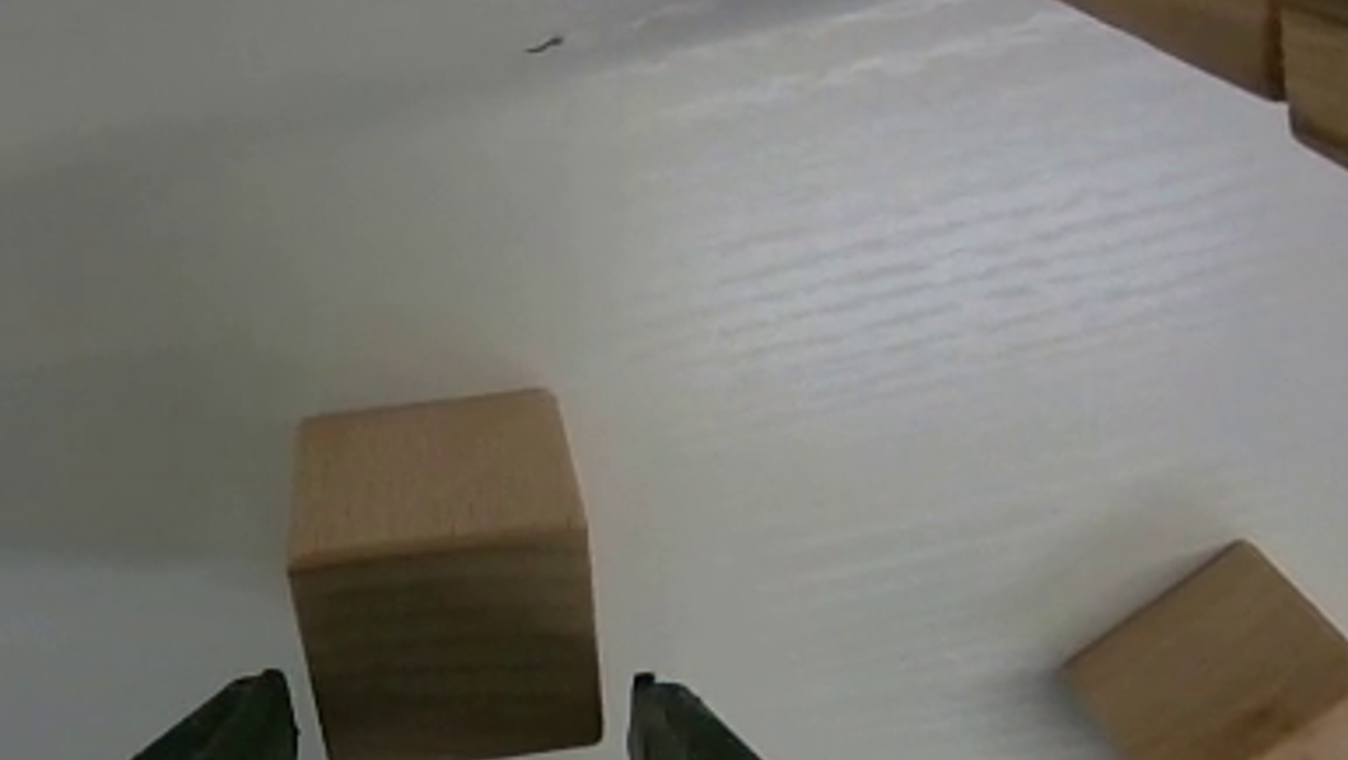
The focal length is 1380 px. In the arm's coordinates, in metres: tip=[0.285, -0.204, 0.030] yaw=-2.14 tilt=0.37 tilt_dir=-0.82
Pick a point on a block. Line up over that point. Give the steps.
Block: pixel (1262, 737)
Where the gripper would land: (454, 701)
Gap right in the picture: about 0.095 m
Gap up in the picture: about -0.011 m
Picture right, in the arm's axes = (cos(yaw), sin(yaw)) = (cos(-2.14), sin(-2.14)) = (-0.539, -0.842)
Picture up, in the arm's axes = (-sin(yaw), cos(yaw)) = (0.842, -0.539)
Move = gap right * picture right + gap up * picture up = 0.095 * (-0.539, -0.842) + (-0.011) * (0.842, -0.539) = (-0.060, -0.074) m
New position = tip + move = (0.285, -0.204) + (-0.060, -0.074) = (0.225, -0.278) m
Length of the move = sqrt((-0.060)^2 + (-0.074)^2) = 0.095 m
Lined up before the move (within 0.02 m)? 0.095 >= 0.02, so no
